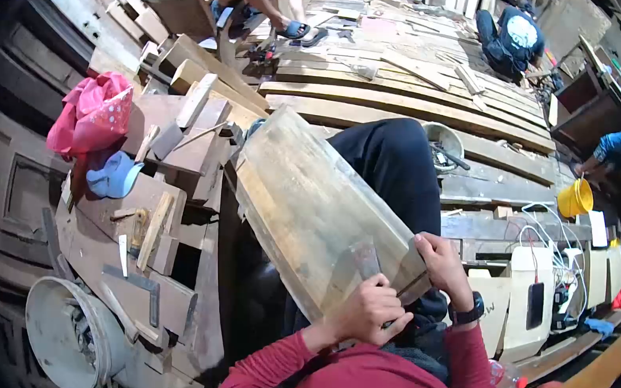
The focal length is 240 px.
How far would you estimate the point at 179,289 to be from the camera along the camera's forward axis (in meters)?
0.472

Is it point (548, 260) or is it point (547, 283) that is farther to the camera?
point (548, 260)

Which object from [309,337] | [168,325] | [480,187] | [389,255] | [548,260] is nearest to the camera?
[309,337]

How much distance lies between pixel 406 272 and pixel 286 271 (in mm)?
255

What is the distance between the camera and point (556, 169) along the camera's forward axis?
1307 millimetres

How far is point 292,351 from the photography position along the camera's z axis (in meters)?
0.352

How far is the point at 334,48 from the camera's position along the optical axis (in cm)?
149.3

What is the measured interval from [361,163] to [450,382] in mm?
471

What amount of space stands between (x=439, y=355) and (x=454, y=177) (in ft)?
4.042

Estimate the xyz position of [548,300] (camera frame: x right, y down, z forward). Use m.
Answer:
(0.802, 0.372, 0.455)

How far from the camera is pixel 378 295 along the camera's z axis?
1.047ft

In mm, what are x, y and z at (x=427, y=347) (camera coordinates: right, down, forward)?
(211, 290, 347)

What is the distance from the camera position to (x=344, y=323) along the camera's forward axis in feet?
1.061

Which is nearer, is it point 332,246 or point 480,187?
point 332,246

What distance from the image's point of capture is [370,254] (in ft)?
1.312

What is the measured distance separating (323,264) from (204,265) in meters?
0.448

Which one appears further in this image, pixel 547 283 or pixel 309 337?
pixel 547 283

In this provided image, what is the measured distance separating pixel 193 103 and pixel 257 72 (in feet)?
4.104

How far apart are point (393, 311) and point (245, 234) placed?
0.745 metres

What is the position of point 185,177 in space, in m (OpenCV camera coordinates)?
(-0.381, -0.049, 0.664)

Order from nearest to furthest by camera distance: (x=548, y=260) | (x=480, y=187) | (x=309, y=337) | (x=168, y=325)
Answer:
(x=309, y=337) → (x=168, y=325) → (x=548, y=260) → (x=480, y=187)

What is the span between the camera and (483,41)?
147.0 centimetres

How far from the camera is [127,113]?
0.579 metres
